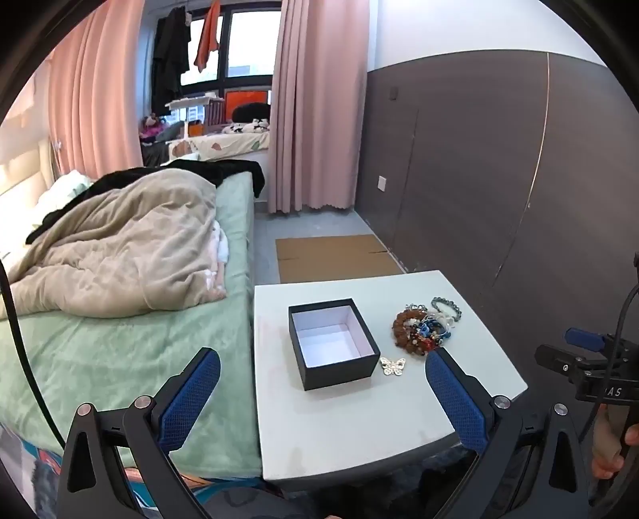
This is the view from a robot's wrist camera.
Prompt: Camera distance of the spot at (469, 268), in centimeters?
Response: approx. 84.4 cm

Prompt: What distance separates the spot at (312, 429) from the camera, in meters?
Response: approx. 0.268 m

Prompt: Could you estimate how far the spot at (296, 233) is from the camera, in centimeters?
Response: approx. 161.8 cm

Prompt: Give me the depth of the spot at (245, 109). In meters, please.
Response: approx. 1.528 m

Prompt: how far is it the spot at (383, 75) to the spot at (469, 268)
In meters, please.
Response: approx. 1.332 m

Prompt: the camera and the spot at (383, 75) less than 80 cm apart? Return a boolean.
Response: false

